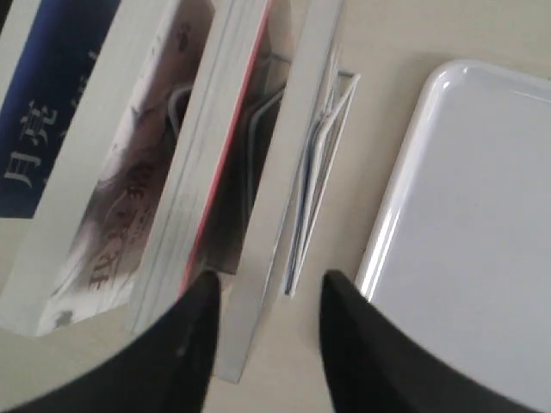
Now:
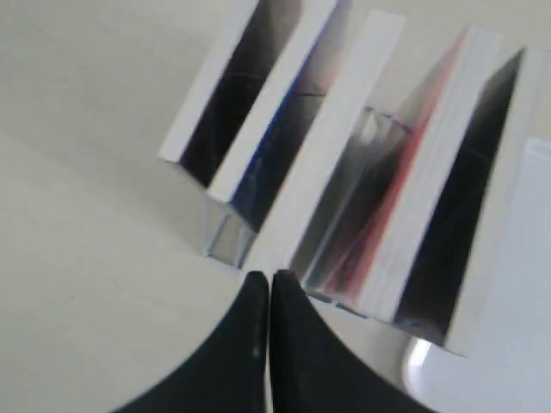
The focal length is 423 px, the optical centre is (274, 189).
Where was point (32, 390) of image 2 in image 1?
out of view
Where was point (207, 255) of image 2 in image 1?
hidden
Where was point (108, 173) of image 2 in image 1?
hidden
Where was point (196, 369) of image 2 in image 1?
on the gripper
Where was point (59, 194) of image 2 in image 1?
out of view
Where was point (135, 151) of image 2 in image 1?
hidden
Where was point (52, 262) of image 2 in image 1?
out of view
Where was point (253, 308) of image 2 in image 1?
on the gripper
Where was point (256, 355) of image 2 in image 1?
on the gripper
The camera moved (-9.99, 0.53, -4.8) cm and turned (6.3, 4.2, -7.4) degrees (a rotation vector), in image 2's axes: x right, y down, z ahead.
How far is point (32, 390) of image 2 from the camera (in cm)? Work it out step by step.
Same point in image 1: out of view, so can't triangulate
Depth by eye ≈ 37.7 cm
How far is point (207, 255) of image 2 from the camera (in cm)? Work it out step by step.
Same point in image 1: hidden, so can't triangulate
Depth by eye ≈ 39.8 cm
